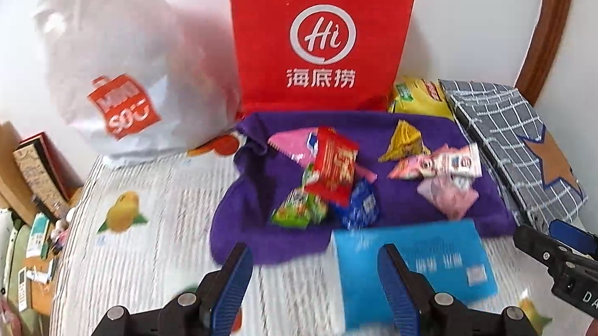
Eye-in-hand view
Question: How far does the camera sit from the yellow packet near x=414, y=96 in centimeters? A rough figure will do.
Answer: 41

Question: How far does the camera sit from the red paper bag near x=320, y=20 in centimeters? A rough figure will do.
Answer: 27

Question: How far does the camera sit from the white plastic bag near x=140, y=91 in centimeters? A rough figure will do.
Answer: 25

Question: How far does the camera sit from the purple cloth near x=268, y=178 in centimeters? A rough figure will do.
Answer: 32

